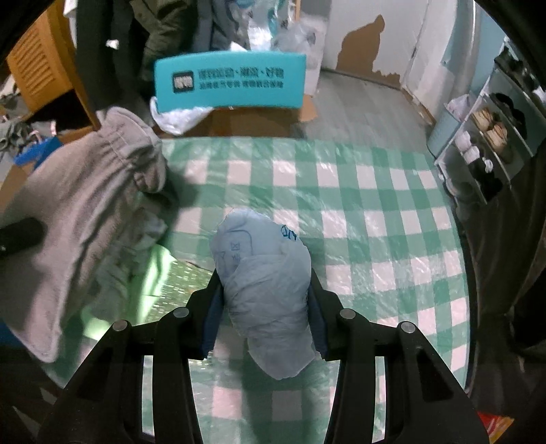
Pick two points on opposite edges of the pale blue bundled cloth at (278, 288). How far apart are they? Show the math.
Physical size ≈ 4.2 cm
Opposite edges: (225, 303), (310, 280)
Apparent size = √((310 − 225)² + (303 − 280)²) = 88 px
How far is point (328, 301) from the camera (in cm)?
8.6
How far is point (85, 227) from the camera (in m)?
0.107
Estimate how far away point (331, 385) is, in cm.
16.1
